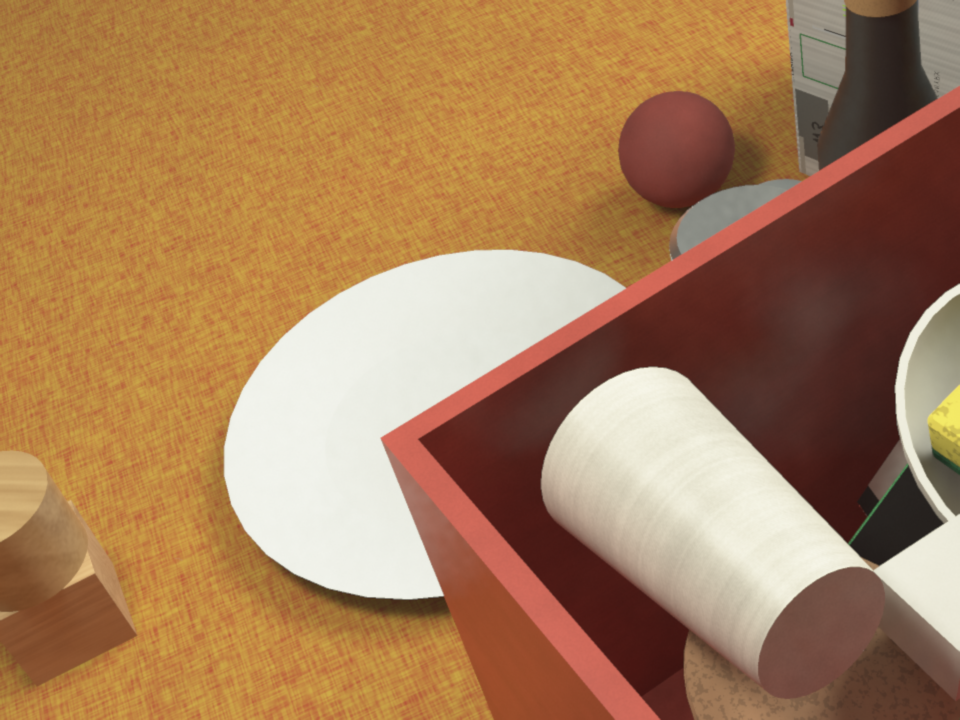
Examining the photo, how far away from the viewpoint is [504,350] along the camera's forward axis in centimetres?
80.6

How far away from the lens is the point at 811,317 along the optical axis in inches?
21.74

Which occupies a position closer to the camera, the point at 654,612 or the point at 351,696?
the point at 654,612

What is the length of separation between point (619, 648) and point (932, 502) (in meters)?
0.175

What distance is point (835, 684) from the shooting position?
0.465 metres

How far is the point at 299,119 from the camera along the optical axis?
102.0cm

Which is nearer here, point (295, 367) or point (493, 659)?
point (493, 659)

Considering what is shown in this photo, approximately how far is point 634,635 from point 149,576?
0.278 meters

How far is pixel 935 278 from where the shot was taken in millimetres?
582

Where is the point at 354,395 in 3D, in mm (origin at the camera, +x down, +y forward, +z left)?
(20, 807, 70)

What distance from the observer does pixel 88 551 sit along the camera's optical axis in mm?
702

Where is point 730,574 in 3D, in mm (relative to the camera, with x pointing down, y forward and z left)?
(62, 416, -72)

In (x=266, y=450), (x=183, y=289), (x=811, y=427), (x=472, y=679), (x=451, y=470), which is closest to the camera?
(x=451, y=470)

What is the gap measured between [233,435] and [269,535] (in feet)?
0.255

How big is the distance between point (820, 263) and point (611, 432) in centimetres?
12.8

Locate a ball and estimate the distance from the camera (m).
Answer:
(676, 149), 0.816 m

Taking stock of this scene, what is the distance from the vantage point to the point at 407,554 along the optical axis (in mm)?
711

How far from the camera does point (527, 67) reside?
1003 mm
